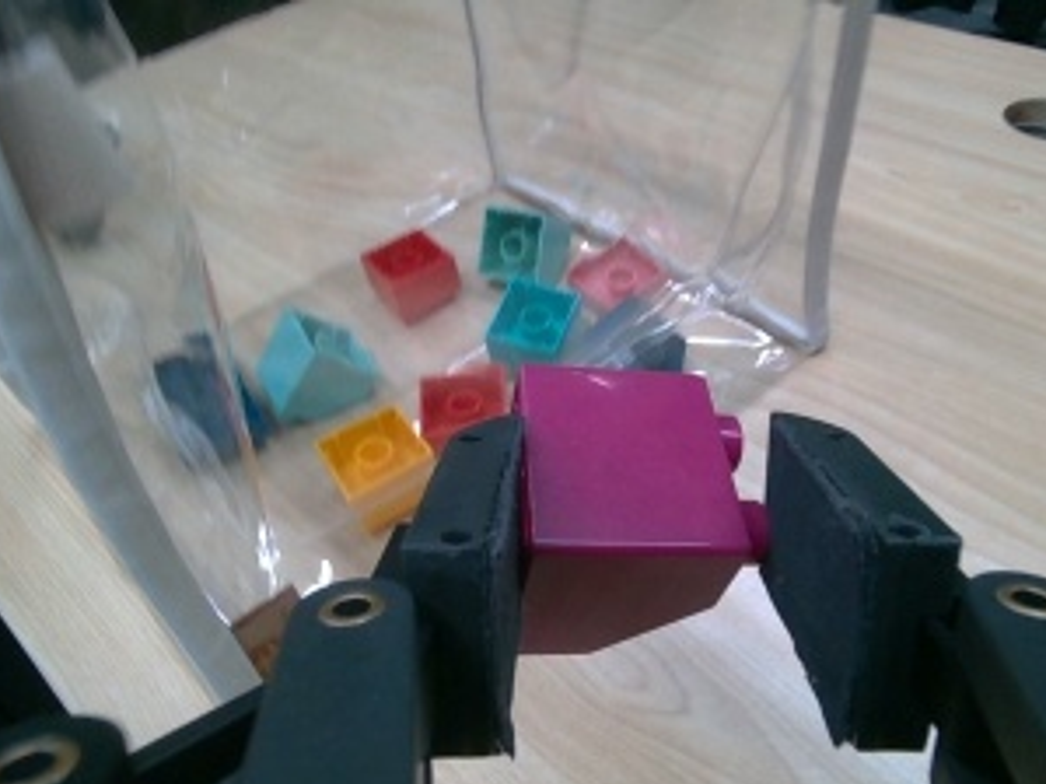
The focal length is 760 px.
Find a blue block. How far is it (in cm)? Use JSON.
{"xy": [320, 369], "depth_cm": 28.9}
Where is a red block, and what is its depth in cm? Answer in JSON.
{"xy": [411, 271], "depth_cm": 33.0}
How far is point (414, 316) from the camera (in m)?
0.334
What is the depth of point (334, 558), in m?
0.259
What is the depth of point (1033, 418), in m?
0.279
